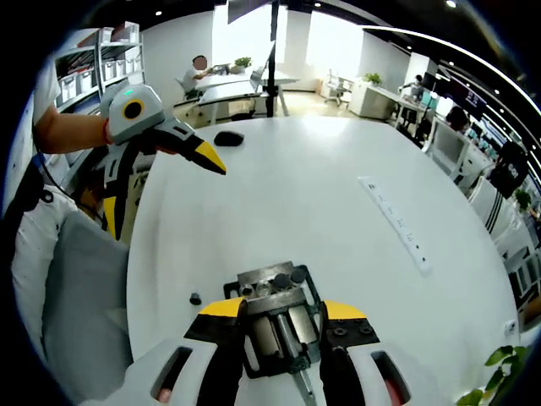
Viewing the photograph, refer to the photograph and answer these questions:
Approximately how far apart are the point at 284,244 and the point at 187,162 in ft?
1.210

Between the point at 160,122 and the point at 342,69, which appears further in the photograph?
the point at 342,69

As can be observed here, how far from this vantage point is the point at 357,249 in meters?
0.315

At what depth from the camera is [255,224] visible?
33.8 cm

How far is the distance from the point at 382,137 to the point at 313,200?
62.0cm

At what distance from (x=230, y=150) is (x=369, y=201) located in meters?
0.414

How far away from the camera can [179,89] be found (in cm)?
273.7

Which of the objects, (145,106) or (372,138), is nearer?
(145,106)

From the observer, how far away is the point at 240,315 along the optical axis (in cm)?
8.4

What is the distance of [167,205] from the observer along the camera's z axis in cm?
35.4

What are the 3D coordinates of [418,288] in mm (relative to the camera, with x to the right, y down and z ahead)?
(284, 146, 261)

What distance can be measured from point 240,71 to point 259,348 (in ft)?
10.731

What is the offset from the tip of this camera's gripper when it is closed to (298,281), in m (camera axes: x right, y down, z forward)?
(0.022, 0.020, 0.087)

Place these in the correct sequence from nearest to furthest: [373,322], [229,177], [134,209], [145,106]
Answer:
1. [145,106]
2. [373,322]
3. [229,177]
4. [134,209]

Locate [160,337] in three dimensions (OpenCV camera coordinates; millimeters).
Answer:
(-185, 191, 186)

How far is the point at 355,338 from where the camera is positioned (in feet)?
0.204

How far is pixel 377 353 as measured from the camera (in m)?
0.047

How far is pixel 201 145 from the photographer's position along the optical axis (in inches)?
7.49

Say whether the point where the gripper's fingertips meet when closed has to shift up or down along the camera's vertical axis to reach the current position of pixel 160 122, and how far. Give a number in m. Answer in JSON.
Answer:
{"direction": "up", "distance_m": 0.189}

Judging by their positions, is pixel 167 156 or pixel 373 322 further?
pixel 167 156

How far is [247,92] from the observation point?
61.5cm

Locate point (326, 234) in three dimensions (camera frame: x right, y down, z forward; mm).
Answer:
(93, 36, 333)

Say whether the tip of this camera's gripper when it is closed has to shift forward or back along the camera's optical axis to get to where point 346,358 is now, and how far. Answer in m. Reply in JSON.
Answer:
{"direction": "back", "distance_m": 0.075}

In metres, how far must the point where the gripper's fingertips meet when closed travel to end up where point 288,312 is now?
0.105

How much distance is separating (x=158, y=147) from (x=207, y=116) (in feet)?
9.430

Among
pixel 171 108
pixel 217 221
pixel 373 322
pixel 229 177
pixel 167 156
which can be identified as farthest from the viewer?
pixel 171 108

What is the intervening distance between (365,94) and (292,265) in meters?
3.928
